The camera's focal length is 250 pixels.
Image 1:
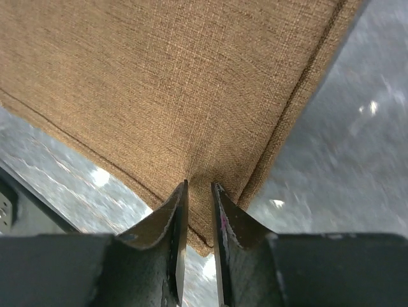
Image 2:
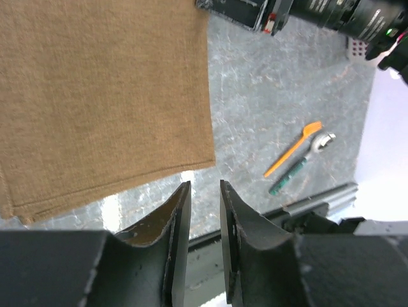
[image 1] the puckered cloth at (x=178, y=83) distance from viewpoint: 5.3 in
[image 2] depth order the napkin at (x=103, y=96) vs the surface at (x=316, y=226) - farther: the surface at (x=316, y=226)
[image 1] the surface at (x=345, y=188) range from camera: 4.7 in
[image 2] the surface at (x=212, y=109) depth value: 14.0 in
